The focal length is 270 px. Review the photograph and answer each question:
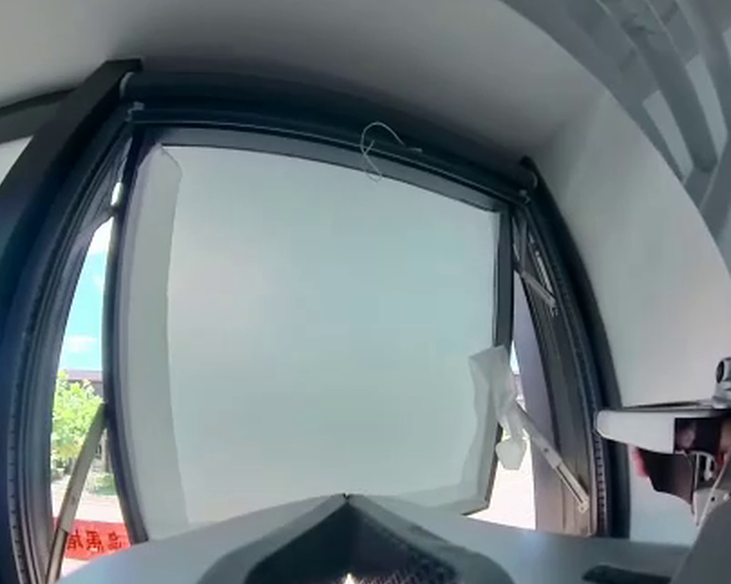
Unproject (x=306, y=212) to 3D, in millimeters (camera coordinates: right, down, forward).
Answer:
(-107, -150, 504)

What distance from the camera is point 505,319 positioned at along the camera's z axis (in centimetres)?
61.4

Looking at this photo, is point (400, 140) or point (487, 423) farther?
point (487, 423)

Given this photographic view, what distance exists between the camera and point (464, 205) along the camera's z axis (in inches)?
25.92

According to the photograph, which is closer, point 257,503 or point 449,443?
point 257,503

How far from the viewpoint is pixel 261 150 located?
480 mm

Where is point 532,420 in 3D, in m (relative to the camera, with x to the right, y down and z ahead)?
(0.380, 0.269, 0.512)

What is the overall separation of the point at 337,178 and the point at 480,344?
481 millimetres

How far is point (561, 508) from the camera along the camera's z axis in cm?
39.7

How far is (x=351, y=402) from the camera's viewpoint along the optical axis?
0.479m

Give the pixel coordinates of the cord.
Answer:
(364, 147)

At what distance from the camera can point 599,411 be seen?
382mm

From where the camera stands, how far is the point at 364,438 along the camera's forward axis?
0.477 m

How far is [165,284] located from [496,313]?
693mm

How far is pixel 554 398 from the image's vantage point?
19.55 inches

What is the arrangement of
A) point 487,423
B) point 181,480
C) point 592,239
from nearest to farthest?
point 181,480 → point 592,239 → point 487,423

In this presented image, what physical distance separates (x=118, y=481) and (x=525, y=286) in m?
0.910

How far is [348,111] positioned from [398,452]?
0.646 metres
